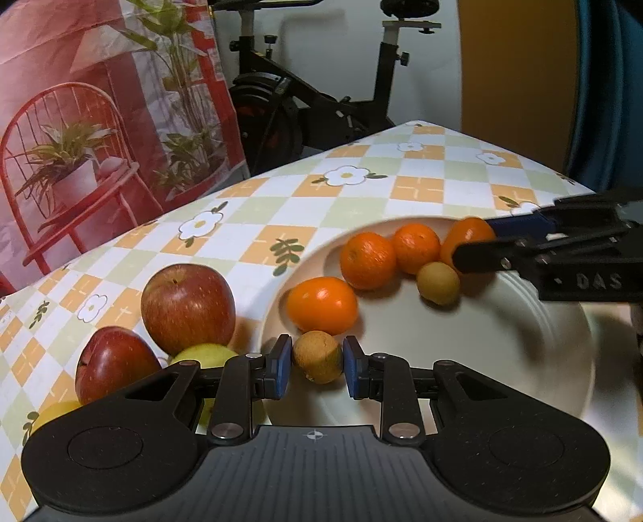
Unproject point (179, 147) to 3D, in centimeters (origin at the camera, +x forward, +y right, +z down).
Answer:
(90.4, -47.4, -42.8)

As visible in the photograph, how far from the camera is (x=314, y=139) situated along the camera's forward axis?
3.977ft

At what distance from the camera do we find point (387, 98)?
3.073ft

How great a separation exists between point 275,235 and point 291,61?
1339 mm

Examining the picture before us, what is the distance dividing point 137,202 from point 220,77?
1.984 feet

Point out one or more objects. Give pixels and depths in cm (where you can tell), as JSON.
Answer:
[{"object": "small brown round fruit", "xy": [318, 357], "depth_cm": 14.4}, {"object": "yellow fruit", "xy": [52, 414]}, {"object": "white plate", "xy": [502, 353], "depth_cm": 15.1}, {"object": "checked tablecloth", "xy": [362, 192], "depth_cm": 31.3}, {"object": "green apple", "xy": [207, 355], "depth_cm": 14.3}]

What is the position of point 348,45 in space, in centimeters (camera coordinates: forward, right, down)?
(104.5, 14.2, -99.1)

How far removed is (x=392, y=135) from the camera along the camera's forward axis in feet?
1.448

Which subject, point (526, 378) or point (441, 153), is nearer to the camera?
point (526, 378)

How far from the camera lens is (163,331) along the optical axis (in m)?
0.155

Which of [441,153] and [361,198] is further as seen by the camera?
[441,153]

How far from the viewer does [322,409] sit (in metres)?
0.148

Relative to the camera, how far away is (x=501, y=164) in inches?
12.77

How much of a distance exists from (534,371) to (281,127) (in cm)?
126.3

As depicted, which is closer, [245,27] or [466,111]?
[466,111]

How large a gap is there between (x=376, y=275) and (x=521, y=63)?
2.315ft

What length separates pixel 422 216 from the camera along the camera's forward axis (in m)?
0.217

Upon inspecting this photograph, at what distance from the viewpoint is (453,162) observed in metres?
0.340
